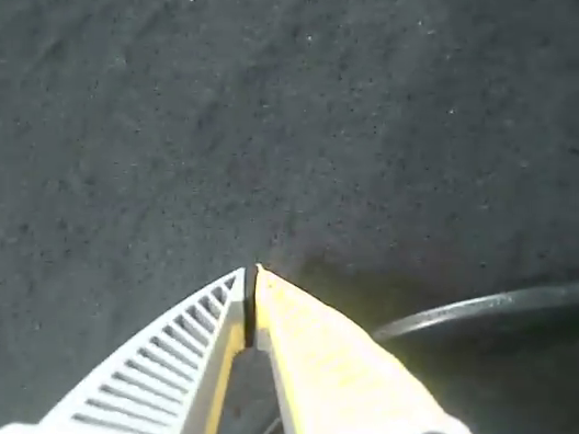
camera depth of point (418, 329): 4.9 in.
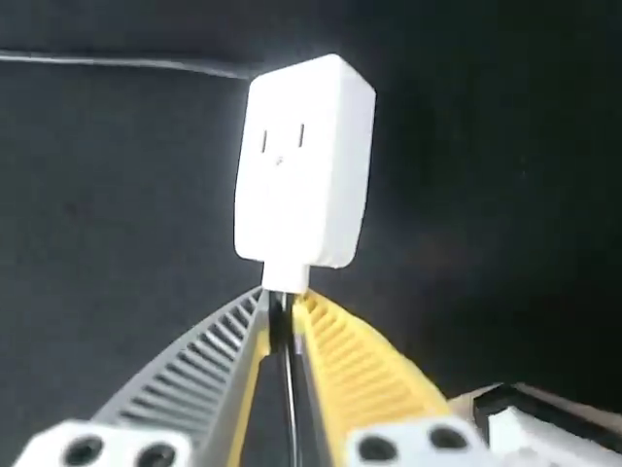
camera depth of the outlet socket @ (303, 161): 4.4 in.
